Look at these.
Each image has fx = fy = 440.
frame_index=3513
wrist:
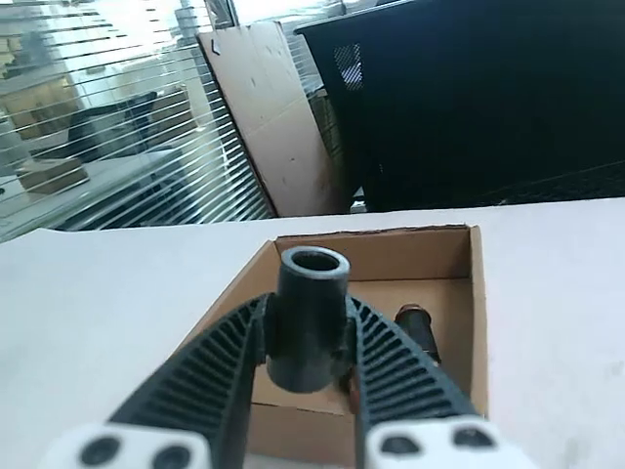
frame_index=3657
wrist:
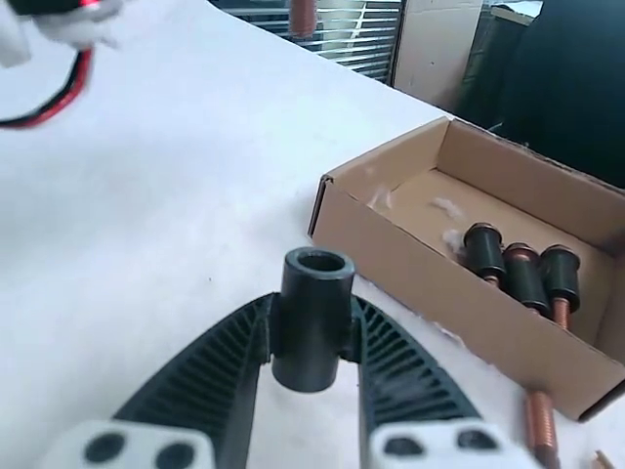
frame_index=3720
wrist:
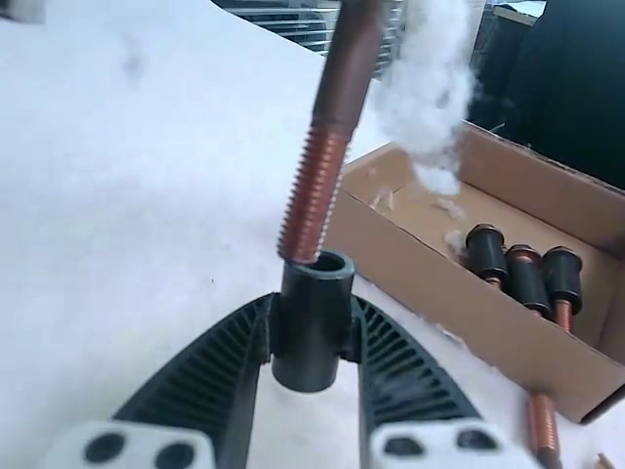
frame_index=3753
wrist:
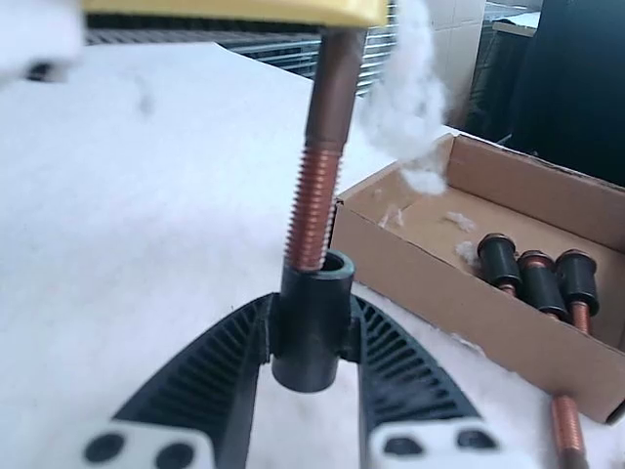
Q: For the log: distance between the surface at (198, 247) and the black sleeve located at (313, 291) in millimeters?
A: 159
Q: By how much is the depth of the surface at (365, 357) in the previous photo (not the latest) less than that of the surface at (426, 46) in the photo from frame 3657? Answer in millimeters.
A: 1125
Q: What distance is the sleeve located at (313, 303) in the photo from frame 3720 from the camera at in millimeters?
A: 117
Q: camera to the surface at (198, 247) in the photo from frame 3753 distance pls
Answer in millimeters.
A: 255
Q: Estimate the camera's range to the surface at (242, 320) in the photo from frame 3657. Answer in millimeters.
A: 116
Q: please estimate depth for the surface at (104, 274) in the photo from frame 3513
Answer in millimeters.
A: 493
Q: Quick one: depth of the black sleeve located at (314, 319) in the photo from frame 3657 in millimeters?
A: 121
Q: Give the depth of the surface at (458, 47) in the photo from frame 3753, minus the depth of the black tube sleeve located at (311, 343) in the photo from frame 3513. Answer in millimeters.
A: 1183
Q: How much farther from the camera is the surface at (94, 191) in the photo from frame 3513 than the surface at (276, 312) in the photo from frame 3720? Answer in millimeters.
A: 877
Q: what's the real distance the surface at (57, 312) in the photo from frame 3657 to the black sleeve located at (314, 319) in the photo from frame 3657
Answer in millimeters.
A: 126
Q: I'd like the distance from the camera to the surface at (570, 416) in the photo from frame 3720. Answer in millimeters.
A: 184
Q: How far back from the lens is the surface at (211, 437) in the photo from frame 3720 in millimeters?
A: 77
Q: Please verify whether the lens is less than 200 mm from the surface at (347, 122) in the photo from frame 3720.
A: yes
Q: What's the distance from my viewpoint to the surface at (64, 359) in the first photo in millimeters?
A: 353
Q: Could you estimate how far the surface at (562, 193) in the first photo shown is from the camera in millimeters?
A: 610
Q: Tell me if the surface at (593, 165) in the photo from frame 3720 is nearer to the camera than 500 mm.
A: no
